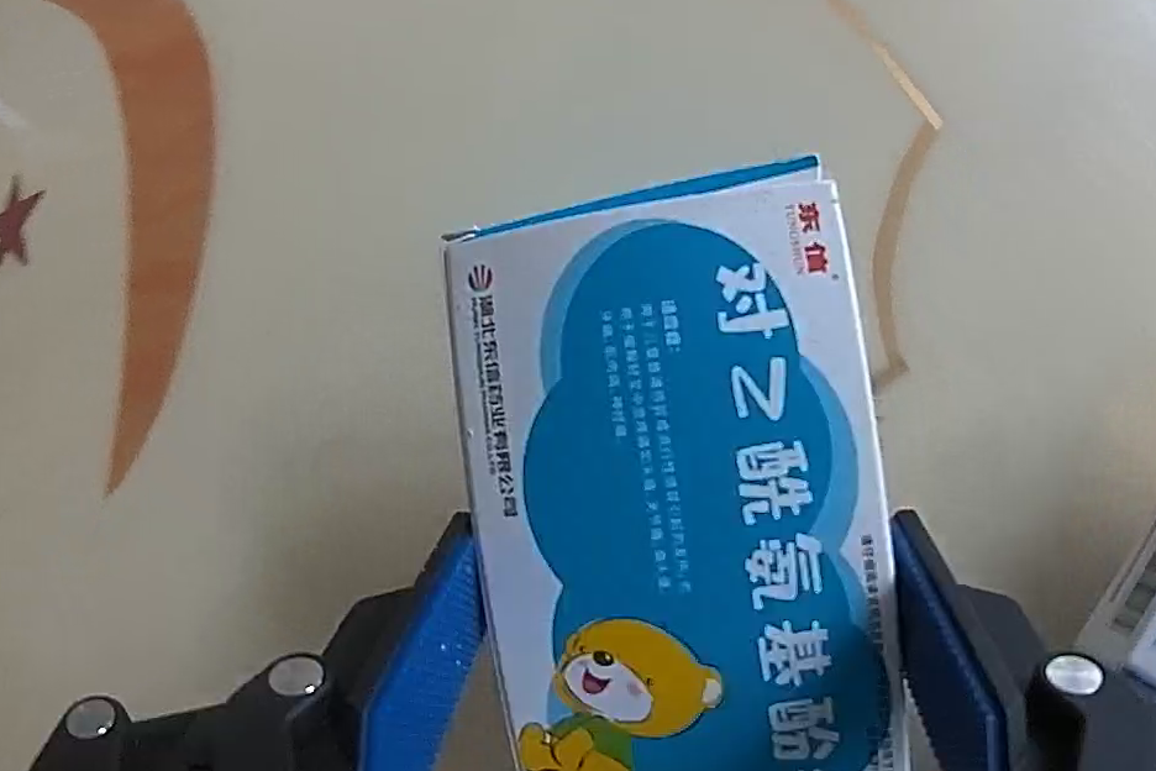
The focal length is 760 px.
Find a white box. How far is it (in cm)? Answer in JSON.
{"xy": [673, 463], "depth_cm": 10.5}
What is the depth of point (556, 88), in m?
0.169
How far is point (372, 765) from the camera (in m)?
0.068
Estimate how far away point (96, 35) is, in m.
0.189
